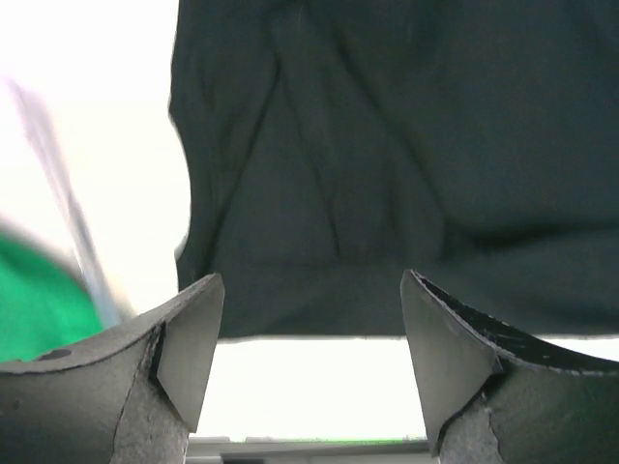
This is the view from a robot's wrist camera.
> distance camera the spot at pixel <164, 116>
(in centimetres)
27.7 centimetres, roughly.
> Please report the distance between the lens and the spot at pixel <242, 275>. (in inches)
About 13.2 inches from the camera.
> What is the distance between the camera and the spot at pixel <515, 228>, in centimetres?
Approximately 32.9 centimetres.
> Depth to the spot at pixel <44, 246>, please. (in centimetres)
Roughly 31.4 centimetres.
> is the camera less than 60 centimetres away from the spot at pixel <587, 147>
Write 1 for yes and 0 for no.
1
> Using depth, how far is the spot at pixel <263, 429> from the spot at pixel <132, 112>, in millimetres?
It comes to 350 millimetres.
